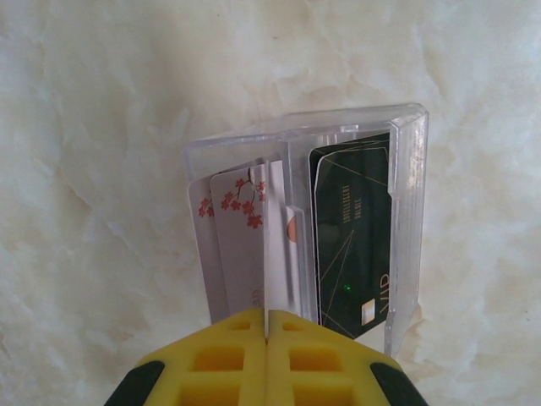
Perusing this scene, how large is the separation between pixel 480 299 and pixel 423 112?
0.10 metres

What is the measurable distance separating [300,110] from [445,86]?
6.1cm

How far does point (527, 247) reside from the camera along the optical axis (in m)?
0.15

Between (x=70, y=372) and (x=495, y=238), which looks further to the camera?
(x=70, y=372)

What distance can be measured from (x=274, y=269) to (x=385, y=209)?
0.05m

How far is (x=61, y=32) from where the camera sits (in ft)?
0.55

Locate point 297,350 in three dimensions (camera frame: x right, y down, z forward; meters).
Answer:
(0.007, 0.031, 0.070)

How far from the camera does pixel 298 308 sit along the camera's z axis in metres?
0.13

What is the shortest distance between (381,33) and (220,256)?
111 mm

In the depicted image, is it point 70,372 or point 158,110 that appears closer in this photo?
point 158,110

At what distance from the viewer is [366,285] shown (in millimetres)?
140

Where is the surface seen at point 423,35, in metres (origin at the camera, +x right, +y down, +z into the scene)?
(0.064, -0.069, 0.133)

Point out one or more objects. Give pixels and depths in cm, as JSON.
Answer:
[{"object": "dark card", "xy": [351, 254], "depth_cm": 13.0}, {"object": "pale card", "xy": [241, 262], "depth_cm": 12.3}]

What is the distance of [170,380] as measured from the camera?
0.189 ft

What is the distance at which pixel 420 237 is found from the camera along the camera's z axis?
0.16 meters

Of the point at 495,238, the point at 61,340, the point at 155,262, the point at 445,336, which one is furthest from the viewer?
the point at 61,340

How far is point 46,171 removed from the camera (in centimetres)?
20.1

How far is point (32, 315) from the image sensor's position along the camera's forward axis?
252mm
